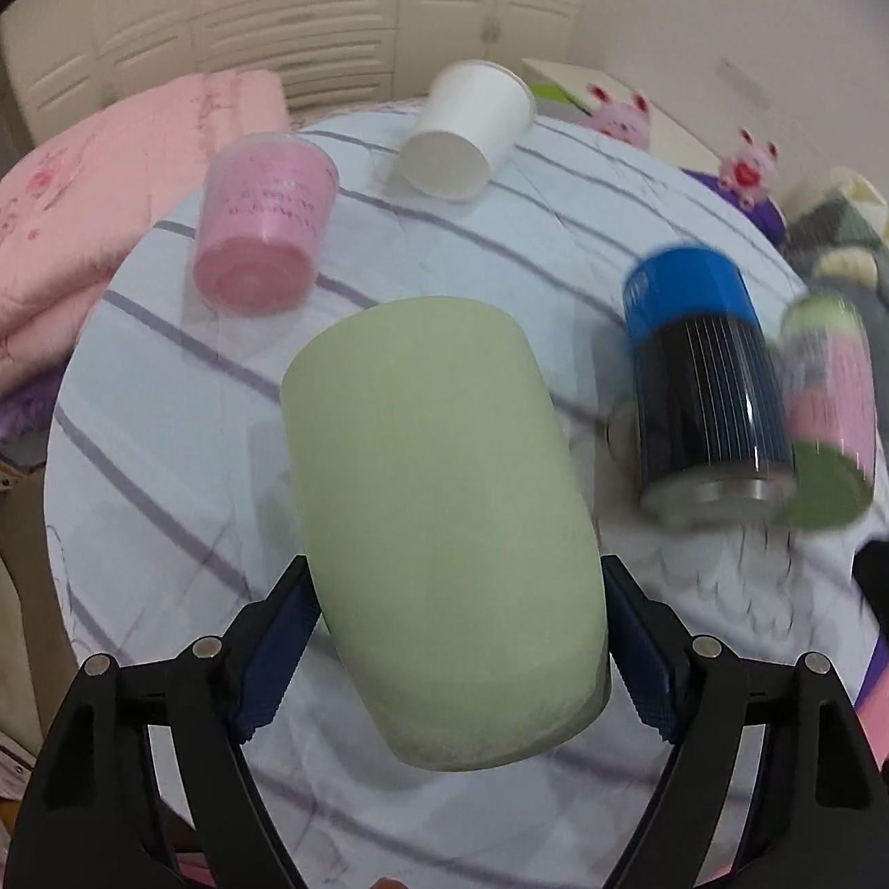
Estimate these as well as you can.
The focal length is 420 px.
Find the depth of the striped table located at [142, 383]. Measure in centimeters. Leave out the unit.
15.1
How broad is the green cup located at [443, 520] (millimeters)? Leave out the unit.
67
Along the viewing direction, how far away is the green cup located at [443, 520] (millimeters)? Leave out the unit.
82
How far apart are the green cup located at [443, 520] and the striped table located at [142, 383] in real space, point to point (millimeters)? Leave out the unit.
162
